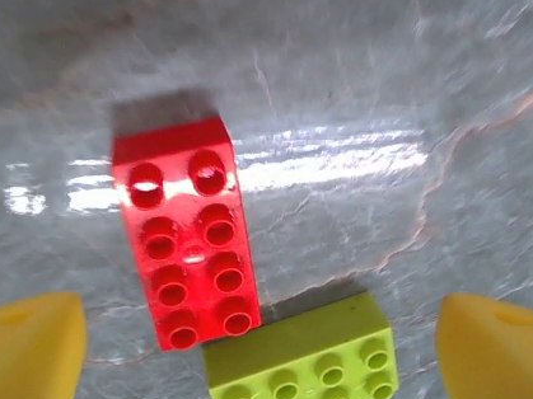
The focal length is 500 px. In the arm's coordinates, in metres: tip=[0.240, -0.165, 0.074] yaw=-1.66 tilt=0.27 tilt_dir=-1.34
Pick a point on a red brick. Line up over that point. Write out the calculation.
Red brick: pixel (186, 231)
Going straight down, the gripper lands at: (219, 205)
Offset right in the image ≈ -0.008 m
Offset up in the image ≈ -0.008 m
Image right, in the arm's axes = (cos(yaw), sin(yaw)) = (cos(-1.66), sin(-1.66)) = (-0.089, -0.996)
Image up, in the arm's axes = (-sin(yaw), cos(yaw)) = (0.996, -0.089)
Move = offset right × image right + offset up × image up = -0.008 × (-0.089, -0.996) + (-0.008) × (0.996, -0.089) = (-0.007, 0.009) m
New position = tip + move = (0.240, -0.165) + (-0.007, 0.009) = (0.233, -0.156) m
Length of the move = √((-0.007)² + 0.009²) = 0.011 m
Already lined up (within 0.02 m)? 0.011 < 0.02, so yes
